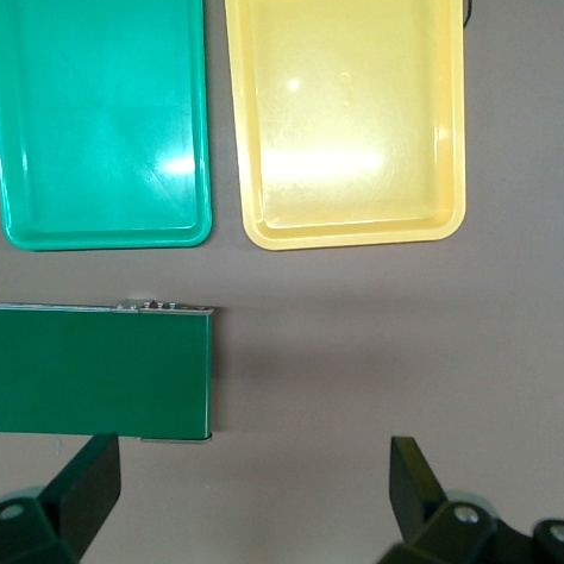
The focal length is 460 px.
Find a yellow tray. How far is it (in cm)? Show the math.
Location: (349, 79)
Endpoints: (236, 121), (463, 118)
Span in pixels = sqrt((463 - 236)^2 + (121 - 118)^2) = 227 px
Real span ≈ 26.5 cm
Distance = focal length * real span / span in pixels = 460 * 26.5 / 227 = 53.7 cm
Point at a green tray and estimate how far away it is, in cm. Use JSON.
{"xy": [94, 75], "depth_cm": 54.8}
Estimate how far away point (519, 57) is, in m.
0.54
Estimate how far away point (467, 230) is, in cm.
57.2
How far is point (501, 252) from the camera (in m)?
0.58
